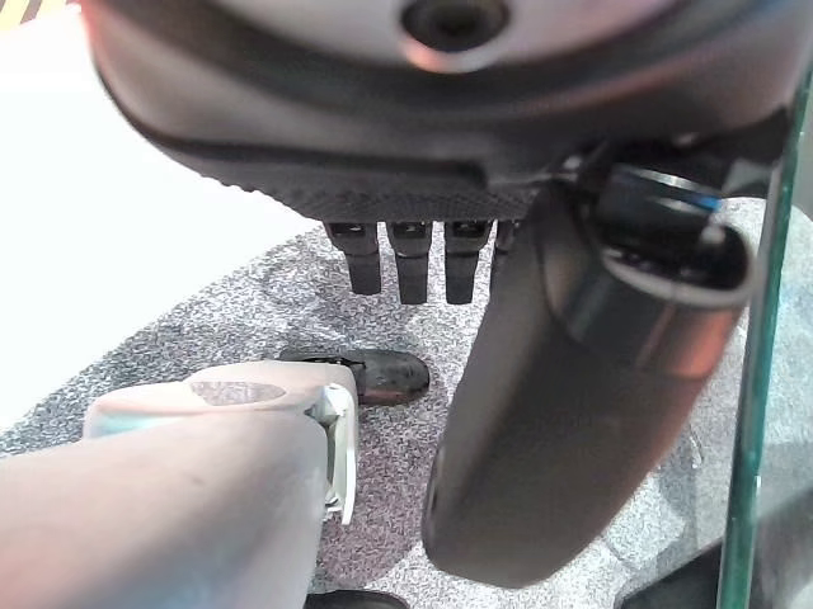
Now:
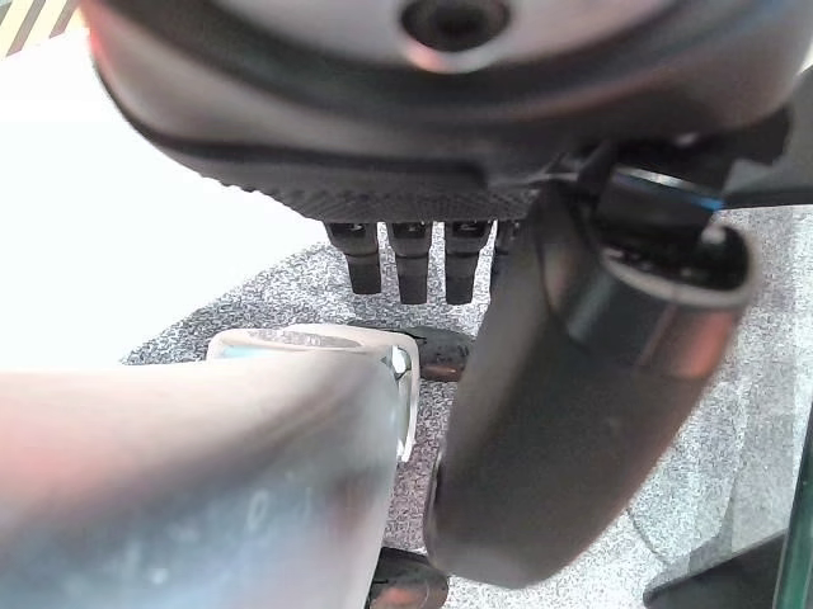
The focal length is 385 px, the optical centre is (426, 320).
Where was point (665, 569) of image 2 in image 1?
[633, 575]
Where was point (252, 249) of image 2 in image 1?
[169, 281]
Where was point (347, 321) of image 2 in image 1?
[281, 350]
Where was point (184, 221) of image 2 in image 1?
[90, 256]
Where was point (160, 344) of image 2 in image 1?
[71, 394]
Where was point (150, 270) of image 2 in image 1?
[54, 313]
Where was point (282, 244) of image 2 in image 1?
[203, 273]
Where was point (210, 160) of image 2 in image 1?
on the gripper
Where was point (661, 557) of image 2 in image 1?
[628, 564]
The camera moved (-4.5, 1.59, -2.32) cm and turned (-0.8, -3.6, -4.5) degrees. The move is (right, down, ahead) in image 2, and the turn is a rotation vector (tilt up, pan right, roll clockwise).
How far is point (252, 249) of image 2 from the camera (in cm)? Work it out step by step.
Same point in image 1: (169, 281)
Lens distortion: small
With the camera's turn undone = (169, 281) rotated by (0.8, 3.6, 4.5) degrees = (206, 259)
Disparity in x = 206 - 252 = -46 px
Pixels from centre = 206 - 426 = -220 px
Depth = (focal length × move right - pixels from centre × move ahead) / disparity = (385 × (-4.5) - (-220) × (-2.32)) / (-46) = (-1732.5 - 510.4) / (-46) = -2242.9 / (-46) = 48.8 cm
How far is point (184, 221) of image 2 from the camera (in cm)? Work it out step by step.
Same point in image 1: (90, 256)
Lens distortion: small
With the camera's turn undone = (90, 256) rotated by (0.8, 3.6, 4.5) degrees = (135, 230)
Disparity in x = 135 - 184 = -49 px
Pixels from centre = 135 - 426 = -291 px
Depth = (focal length × move right - pixels from centre × move ahead) / disparity = (385 × (-4.5) - (-291) × (-2.32)) / (-49) = (-1732.5 - 675.12) / (-49) = -2407.62 / (-49) = 49.1 cm
